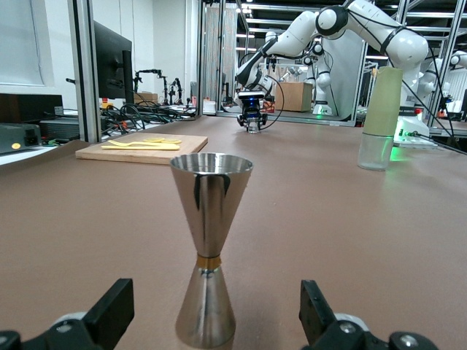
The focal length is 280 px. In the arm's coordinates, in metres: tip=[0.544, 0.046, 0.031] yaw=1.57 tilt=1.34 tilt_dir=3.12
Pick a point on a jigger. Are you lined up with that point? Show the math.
Jigger: pixel (209, 245)
Spot straight below the gripper: (218, 284)
Offset right in the image ≈ -0.006 m
Offset up in the image ≈ 0.009 m
Image right, in the arm's axes = (cos(yaw), sin(yaw)) = (cos(1.57), sin(1.57)) = (0.001, 1.000)
Image up, in the arm's axes = (-sin(yaw), cos(yaw)) = (-1.000, 0.001)
Move = offset right × image right + offset up × image up = -0.006 × (0.001, 1.000) + 0.009 × (-1.000, 0.001) = (-0.009, -0.006) m
New position = tip + move = (0.544, 0.046) + (-0.009, -0.006) = (0.535, 0.040) m
Length of the move = √((-0.009)² + (-0.006)²) = 0.011 m
Lined up (within 0.02 m)? 0.011 < 0.02, so yes
